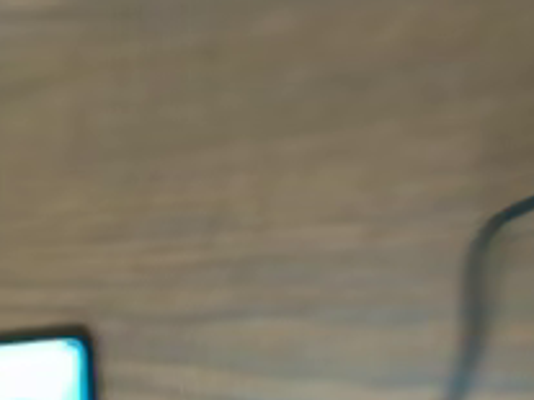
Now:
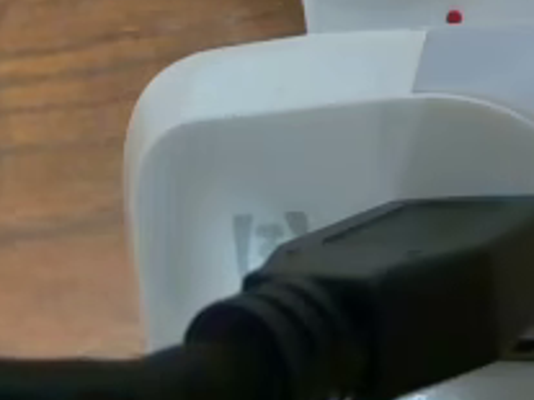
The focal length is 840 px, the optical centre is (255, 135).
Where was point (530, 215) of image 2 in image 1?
out of view
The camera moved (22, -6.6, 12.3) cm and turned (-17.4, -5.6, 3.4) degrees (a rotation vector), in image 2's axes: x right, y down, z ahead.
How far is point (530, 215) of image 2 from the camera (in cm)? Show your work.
Same point in image 1: out of view, so can't triangulate
Depth by eye ≈ 6.3 cm
